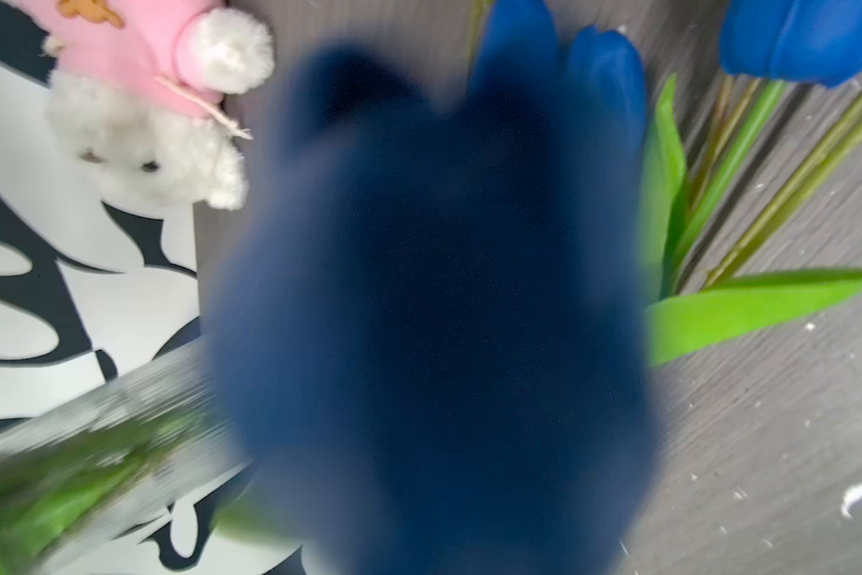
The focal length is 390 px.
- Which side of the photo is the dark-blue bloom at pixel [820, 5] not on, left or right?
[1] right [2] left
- [2] left
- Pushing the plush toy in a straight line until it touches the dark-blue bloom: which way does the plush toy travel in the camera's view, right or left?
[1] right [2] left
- [1] right
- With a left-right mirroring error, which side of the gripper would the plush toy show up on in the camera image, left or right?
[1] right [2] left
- [1] right
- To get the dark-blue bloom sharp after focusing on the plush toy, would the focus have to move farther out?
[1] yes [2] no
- [2] no
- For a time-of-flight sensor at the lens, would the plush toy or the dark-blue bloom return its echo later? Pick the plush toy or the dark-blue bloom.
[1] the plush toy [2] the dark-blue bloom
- [1] the plush toy
